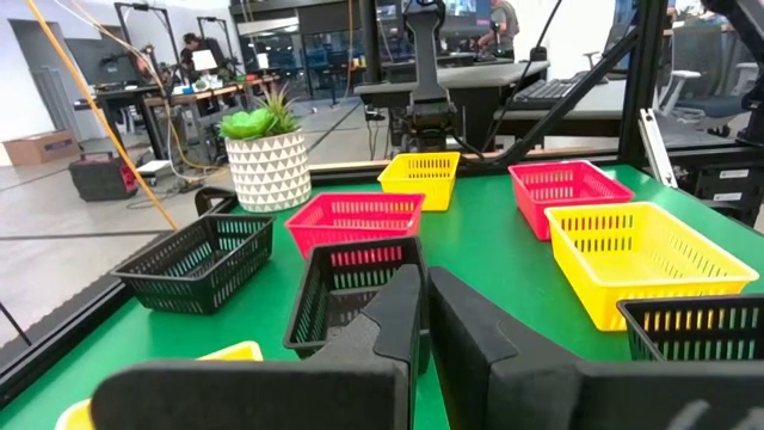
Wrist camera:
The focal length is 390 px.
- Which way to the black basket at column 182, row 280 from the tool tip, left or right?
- Left.
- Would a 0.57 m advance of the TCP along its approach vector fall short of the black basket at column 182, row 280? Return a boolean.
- False
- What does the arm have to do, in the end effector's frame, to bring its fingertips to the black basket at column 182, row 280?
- Left 0.207 m; down 0.127 m; forward 0.231 m.
